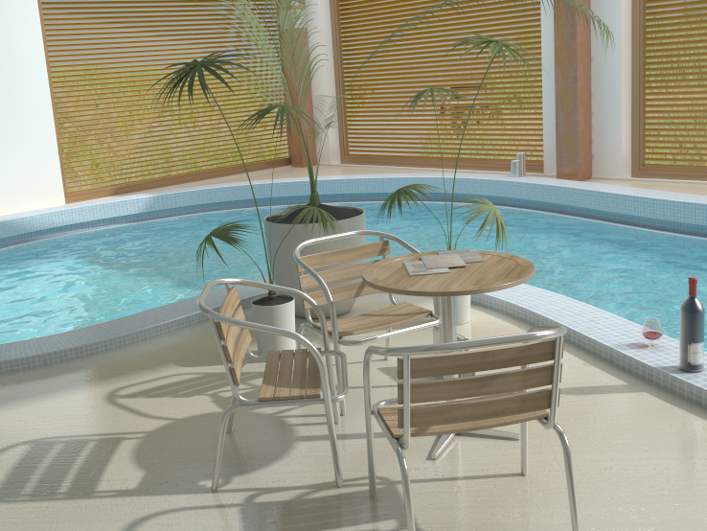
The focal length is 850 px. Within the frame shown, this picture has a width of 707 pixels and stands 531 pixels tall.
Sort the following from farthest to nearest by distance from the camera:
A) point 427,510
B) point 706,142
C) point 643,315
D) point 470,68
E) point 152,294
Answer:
point 470,68 → point 706,142 → point 152,294 → point 643,315 → point 427,510

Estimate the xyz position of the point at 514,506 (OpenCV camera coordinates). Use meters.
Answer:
(0.57, 0.85, 3.07)

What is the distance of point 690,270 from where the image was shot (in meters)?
7.00

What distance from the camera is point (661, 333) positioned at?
14.1ft

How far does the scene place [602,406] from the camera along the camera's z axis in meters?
3.86

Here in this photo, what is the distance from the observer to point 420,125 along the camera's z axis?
42.0 feet

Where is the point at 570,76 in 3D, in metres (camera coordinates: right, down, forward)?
(2.51, -2.20, 9.99)

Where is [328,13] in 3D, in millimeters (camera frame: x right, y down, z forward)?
(-400, -3952, 13278)

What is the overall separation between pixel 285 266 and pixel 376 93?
8484 millimetres

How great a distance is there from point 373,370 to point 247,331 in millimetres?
1003

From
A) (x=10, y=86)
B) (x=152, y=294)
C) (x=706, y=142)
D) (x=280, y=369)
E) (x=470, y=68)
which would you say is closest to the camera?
(x=280, y=369)

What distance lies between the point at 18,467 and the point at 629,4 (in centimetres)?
862

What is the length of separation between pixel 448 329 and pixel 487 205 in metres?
1.48

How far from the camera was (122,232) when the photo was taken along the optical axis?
414 inches

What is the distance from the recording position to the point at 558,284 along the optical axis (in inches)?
270

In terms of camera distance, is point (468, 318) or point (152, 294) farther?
point (152, 294)

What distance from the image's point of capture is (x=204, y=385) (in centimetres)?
440

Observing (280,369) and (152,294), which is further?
(152,294)

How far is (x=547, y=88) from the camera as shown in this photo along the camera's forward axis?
10.6 m

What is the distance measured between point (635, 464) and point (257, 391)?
1833 mm

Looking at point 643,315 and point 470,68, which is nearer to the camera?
point 643,315

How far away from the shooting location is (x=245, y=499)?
321cm

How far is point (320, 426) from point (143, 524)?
3.29 ft
